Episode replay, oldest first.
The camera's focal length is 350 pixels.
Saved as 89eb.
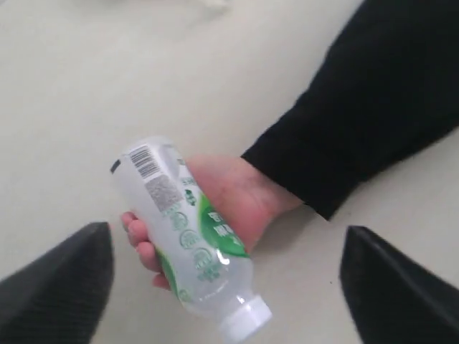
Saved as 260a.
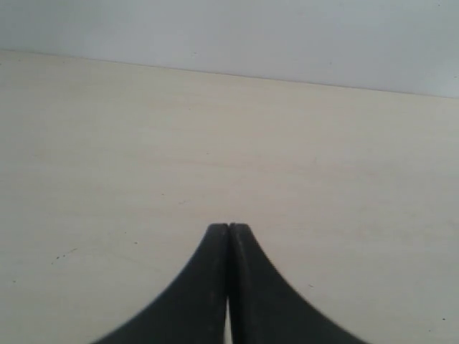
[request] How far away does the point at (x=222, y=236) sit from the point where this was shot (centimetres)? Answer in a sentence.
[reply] The distance from the camera to the point at (x=222, y=236) is 10.4 centimetres.
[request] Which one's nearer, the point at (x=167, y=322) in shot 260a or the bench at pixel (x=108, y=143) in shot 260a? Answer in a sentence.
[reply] Of the point at (x=167, y=322) in shot 260a and the bench at pixel (x=108, y=143) in shot 260a, nearest the camera position is the point at (x=167, y=322) in shot 260a.
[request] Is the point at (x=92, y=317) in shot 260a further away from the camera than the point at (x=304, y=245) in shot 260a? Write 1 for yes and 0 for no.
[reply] 0
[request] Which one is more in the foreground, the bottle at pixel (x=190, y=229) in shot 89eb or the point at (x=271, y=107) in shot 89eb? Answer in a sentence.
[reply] Looking at the bottle at pixel (x=190, y=229) in shot 89eb and the point at (x=271, y=107) in shot 89eb, what sits nearer the lens is the bottle at pixel (x=190, y=229) in shot 89eb.
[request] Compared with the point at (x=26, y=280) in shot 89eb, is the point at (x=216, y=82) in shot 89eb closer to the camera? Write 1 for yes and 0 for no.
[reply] 0
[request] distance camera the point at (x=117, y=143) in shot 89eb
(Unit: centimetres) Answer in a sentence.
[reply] The distance between the lens and the point at (x=117, y=143) in shot 89eb is 40.0 centimetres.
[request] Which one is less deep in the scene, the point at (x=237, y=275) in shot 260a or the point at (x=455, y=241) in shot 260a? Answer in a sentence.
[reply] Of the point at (x=237, y=275) in shot 260a and the point at (x=455, y=241) in shot 260a, the one in front from the camera's view is the point at (x=237, y=275) in shot 260a.
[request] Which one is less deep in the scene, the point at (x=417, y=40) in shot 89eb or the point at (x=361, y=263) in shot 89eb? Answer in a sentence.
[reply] Out of the point at (x=417, y=40) in shot 89eb and the point at (x=361, y=263) in shot 89eb, closest to the camera is the point at (x=361, y=263) in shot 89eb.
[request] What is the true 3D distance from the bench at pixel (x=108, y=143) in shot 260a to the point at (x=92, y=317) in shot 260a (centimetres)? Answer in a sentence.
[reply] The real-world distance between the bench at pixel (x=108, y=143) in shot 260a and the point at (x=92, y=317) in shot 260a is approximately 23.3 centimetres.
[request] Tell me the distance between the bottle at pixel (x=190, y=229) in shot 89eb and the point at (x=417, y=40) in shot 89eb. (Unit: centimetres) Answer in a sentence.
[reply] Measured in 3D, the distance from the bottle at pixel (x=190, y=229) in shot 89eb to the point at (x=417, y=40) in shot 89eb is 20.9 centimetres.
